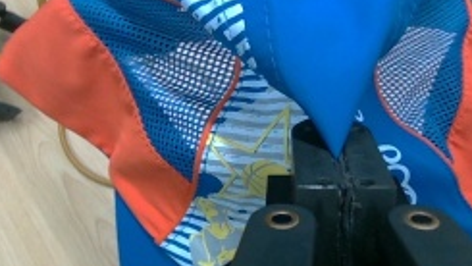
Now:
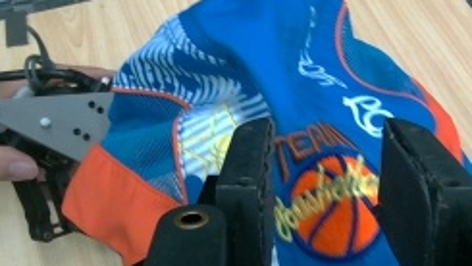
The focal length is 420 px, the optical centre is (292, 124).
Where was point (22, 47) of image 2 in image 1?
out of view
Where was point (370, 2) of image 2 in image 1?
out of view
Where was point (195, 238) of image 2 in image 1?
on the gripper
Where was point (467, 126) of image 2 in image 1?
out of view
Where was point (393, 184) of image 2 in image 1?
on the gripper
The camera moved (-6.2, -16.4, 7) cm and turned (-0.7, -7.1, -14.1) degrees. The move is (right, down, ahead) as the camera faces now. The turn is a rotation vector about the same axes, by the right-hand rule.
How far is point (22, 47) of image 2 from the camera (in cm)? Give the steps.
In image 1: out of view, so can't triangulate
Depth ≈ 43.7 cm
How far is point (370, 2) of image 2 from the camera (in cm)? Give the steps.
In image 1: out of view, so can't triangulate
Depth ≈ 53.0 cm
